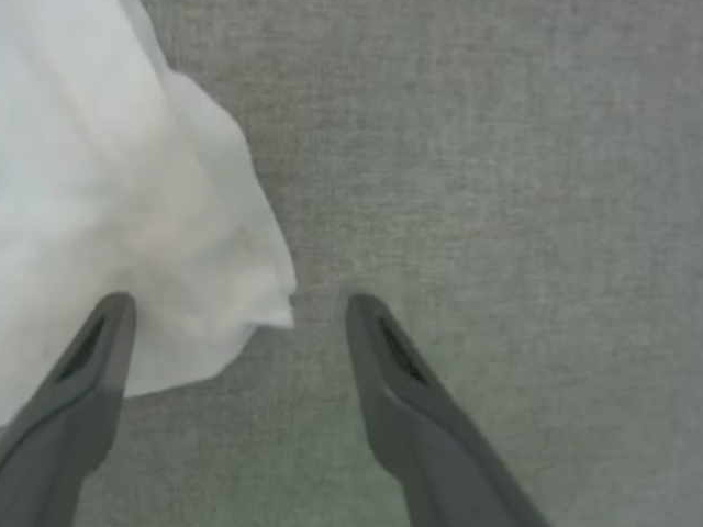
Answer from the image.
Input: Please tell me the depth of the spot at [610, 384] as seen from the camera. Answer in millimeters. Answer in a sentence.
Output: I'd say 144 mm.
Input: Now find how far the spot at [416, 359] is from the spot at [487, 99]. Answer in millimeters. Tell me briefly.
Output: 63 mm or so.
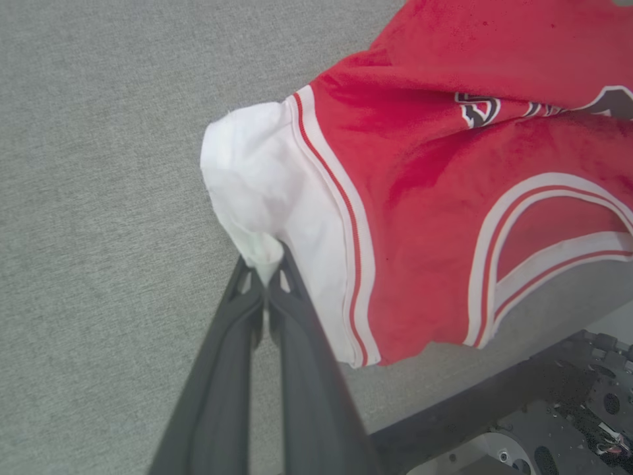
Input: Please tell me the depth of the spot at [5, 159] as seen from the camera. Answer in millimeters. Answer in a sentence.
Output: I'd say 163 mm.
Input: Now find how far the spot at [17, 236] is from the spot at [148, 126]. Answer in millimeters. Tell me briefly.
Output: 96 mm or so.
